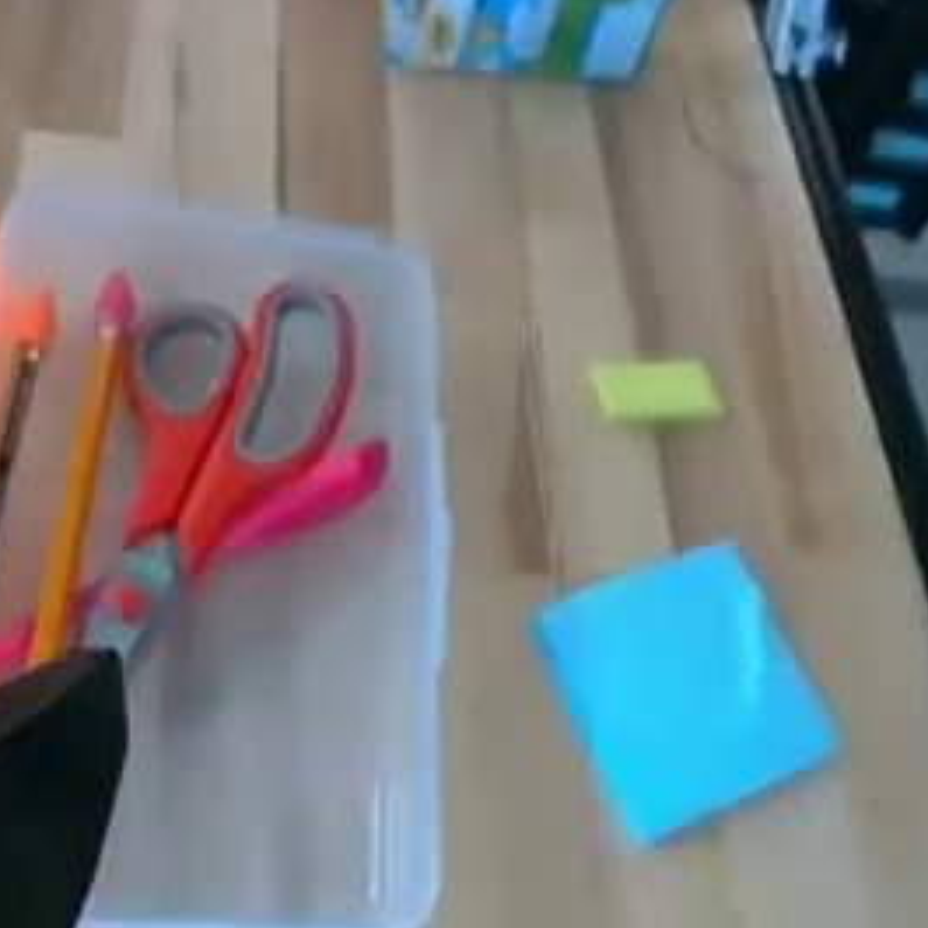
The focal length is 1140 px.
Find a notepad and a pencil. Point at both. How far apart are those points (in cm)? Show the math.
Notepad: pixel (695, 709), depth ≈ 35.0 cm
Pencil: pixel (113, 309), depth ≈ 35.6 cm
Difference in the image plane ≈ 22.0 cm
Depth difference = 35.6 - 35.0 = 0.6 cm
Total distance = √(difference in the image plane² + depth difference²) = √(22.0² + 0.6²) = 22.0 cm
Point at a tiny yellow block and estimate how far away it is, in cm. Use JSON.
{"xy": [649, 386], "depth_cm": 40.7}
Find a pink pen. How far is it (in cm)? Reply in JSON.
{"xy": [344, 474], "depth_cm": 34.4}
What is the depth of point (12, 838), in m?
0.08
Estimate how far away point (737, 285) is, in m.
0.45
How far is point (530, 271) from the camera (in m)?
0.43
